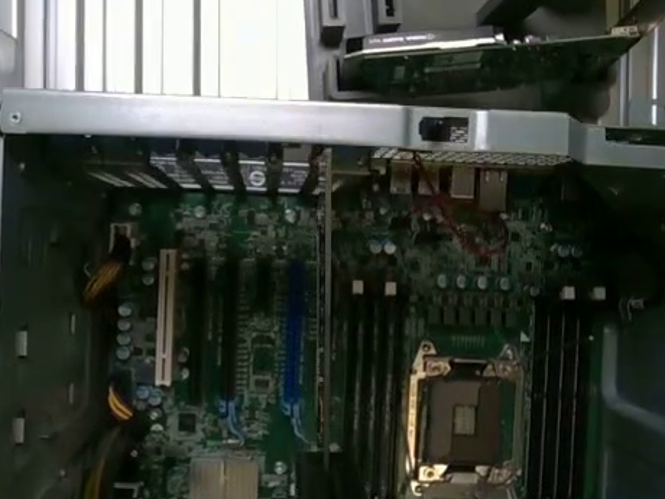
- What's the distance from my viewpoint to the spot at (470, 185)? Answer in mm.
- 359 millimeters.
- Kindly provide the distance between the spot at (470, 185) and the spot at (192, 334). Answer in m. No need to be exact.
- 0.20 meters.
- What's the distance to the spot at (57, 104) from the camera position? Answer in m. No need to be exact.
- 0.21 meters.
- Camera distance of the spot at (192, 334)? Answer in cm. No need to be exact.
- 36 centimeters.
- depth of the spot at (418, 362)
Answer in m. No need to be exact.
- 0.38 meters.
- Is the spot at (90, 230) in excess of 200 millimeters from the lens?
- Yes.
